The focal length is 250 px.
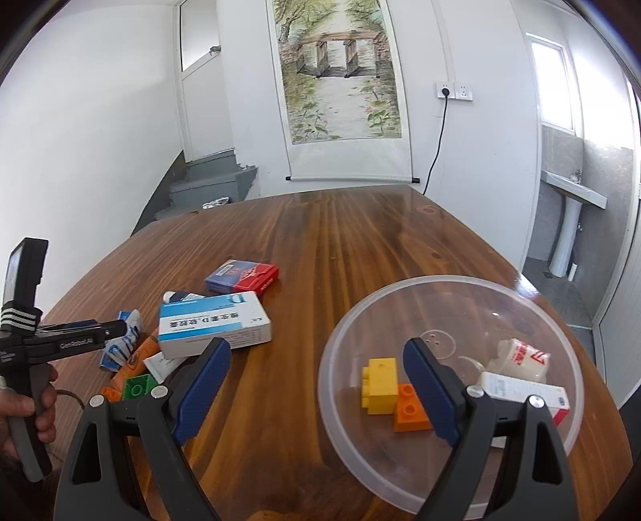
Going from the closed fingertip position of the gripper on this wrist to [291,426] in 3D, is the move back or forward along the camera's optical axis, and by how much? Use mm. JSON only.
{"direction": "forward", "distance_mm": 28}

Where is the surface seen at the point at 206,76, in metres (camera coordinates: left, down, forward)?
(0.875, -1.582, 1.350)

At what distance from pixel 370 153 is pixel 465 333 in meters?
1.14

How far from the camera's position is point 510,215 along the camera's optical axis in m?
0.89

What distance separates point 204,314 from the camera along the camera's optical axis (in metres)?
0.23

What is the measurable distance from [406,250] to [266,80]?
1.43m

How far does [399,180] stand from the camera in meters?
1.12

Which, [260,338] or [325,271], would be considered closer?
[260,338]

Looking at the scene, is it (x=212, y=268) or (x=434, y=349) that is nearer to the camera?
(x=434, y=349)

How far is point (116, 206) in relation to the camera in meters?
1.36

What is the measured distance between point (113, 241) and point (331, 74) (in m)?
1.86

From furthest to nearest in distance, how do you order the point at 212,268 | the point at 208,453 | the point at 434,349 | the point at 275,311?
the point at 212,268 > the point at 275,311 > the point at 434,349 > the point at 208,453

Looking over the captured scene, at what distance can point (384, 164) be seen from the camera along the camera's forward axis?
43.90 inches

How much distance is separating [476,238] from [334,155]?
41.12 inches

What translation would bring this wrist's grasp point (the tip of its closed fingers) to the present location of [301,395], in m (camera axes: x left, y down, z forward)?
(0.013, 0.060, 0.051)

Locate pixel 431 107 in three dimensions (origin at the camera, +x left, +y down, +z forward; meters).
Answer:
(-0.527, -0.758, 0.841)

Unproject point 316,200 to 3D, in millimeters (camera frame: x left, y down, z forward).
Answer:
(-1, -203, 662)

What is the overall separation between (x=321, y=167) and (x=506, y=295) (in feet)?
4.17

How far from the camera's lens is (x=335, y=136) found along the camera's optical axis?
1.16 metres

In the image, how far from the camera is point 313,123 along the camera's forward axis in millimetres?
1174

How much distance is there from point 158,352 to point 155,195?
2.05m

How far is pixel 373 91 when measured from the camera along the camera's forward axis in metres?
0.93

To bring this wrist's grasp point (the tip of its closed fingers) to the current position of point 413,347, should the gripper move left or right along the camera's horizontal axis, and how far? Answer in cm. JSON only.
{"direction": "right", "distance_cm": 4.2}

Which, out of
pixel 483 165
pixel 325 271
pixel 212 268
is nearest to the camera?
pixel 325 271

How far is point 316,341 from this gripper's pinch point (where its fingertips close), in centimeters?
10.5

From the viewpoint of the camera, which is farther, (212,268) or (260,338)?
(212,268)

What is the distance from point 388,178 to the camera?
1143 mm
